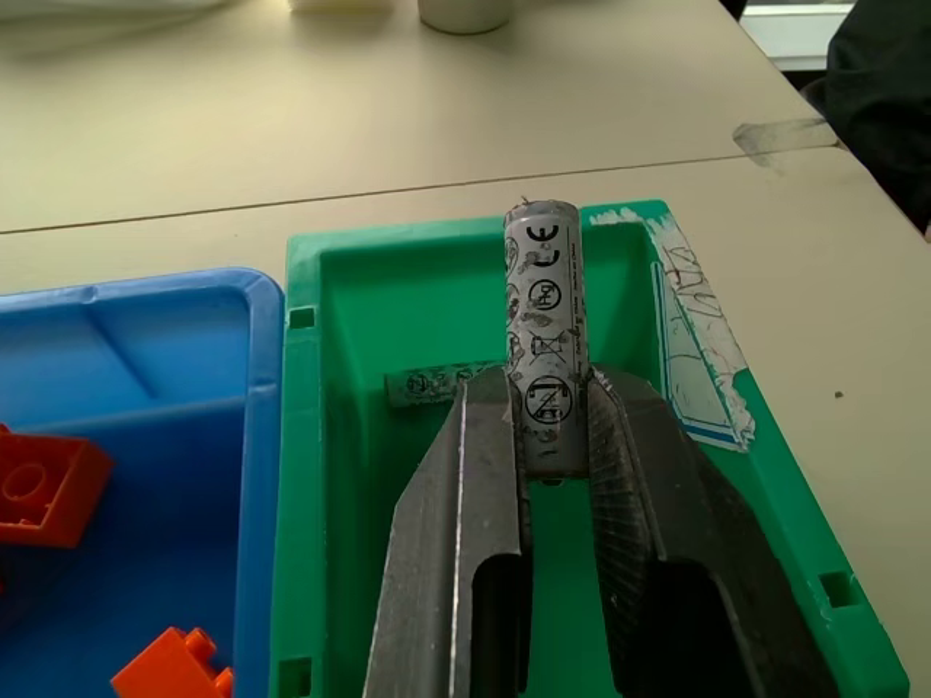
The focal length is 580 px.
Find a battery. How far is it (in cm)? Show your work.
Position in the image: (540, 327)
Edges: (547, 201), (547, 479)
Apparent size = 479 - 201 = 278 px
Actual size ≈ 4.7 cm
Distance = focal length * actual size / apparent size = 580 * 4.7 / 278 = 9.8 cm
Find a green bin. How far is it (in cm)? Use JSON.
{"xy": [333, 482], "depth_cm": 13.9}
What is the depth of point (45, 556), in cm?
18.2
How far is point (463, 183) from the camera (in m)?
0.303
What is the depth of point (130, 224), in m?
0.281
